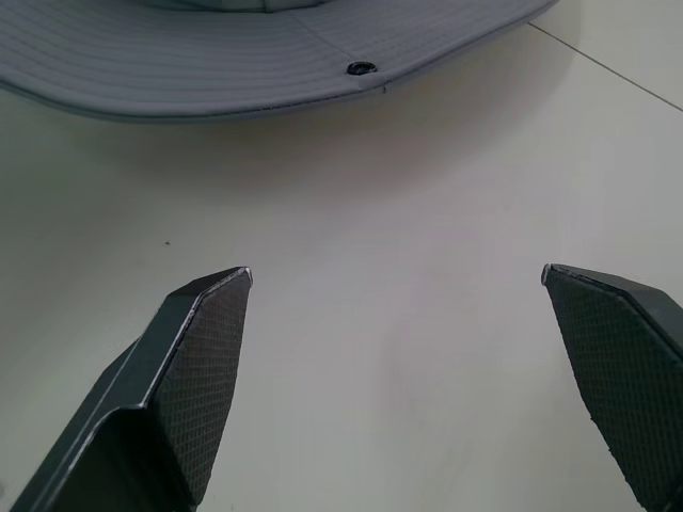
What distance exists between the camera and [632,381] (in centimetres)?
7.0

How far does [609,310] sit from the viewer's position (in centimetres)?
7.5

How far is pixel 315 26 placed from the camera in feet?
0.577

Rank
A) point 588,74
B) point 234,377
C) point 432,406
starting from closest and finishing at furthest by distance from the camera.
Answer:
point 234,377
point 432,406
point 588,74

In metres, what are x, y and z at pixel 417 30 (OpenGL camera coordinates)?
(0.033, 0.090, -0.167)

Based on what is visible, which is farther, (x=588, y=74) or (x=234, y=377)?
(x=588, y=74)

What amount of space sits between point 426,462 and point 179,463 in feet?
0.317

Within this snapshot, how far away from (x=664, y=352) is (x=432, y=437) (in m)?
0.089

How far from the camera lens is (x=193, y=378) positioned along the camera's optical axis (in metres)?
0.067

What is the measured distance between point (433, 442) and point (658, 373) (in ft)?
0.284

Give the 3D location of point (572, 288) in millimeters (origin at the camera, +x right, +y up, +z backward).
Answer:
(50, -7, -88)

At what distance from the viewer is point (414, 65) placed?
0.474 feet

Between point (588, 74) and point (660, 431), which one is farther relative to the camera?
point (588, 74)

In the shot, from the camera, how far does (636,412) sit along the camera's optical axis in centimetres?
6.9

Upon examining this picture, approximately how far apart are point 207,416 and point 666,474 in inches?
2.87

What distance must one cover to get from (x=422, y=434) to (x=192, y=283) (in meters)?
0.097

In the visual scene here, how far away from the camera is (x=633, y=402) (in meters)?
0.069

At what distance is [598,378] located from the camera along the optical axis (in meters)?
0.079

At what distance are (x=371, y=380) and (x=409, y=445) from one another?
0.078 ft

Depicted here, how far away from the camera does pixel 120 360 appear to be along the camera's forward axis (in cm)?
6.2

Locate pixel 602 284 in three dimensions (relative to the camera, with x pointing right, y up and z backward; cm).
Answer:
(5.0, -0.5, -7.9)

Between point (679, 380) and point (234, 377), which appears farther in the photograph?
point (234, 377)

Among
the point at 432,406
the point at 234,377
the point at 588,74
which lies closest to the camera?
the point at 234,377
